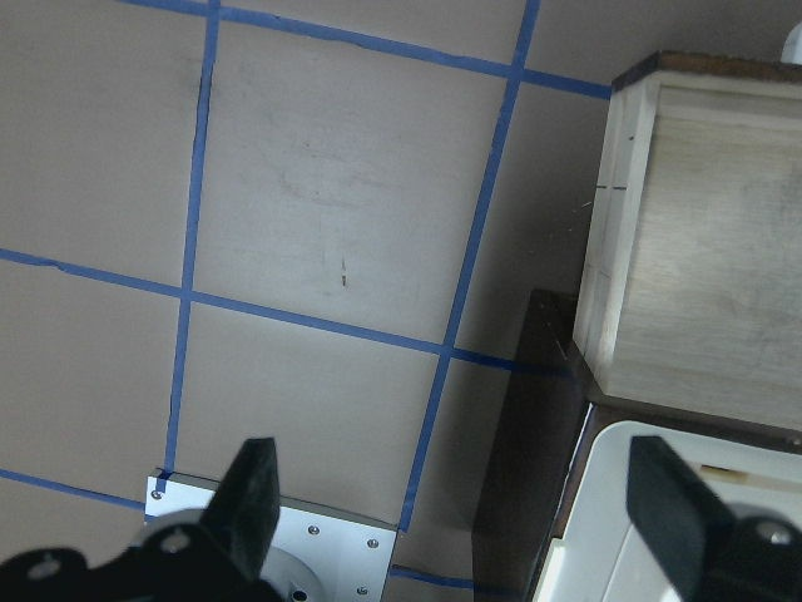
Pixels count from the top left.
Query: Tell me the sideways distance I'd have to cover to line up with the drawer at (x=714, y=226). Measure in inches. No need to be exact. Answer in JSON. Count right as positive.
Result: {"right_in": 7}
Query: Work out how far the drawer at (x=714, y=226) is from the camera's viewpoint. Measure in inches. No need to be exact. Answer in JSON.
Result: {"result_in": 14}
